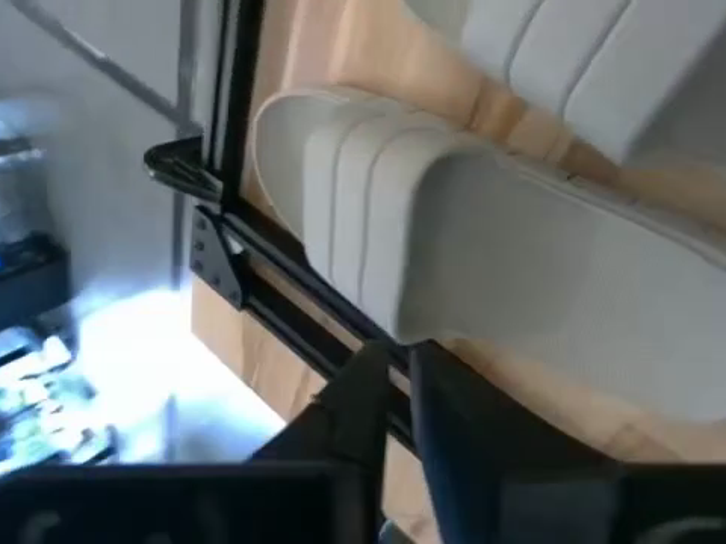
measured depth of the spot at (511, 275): 0.237 m
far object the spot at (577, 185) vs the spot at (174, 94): the spot at (174, 94)
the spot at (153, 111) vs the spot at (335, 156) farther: the spot at (153, 111)
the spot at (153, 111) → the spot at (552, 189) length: 1.937 m
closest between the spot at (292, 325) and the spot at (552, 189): the spot at (552, 189)
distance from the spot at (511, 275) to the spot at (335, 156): 0.101 m
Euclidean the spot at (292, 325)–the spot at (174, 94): 1.644 m
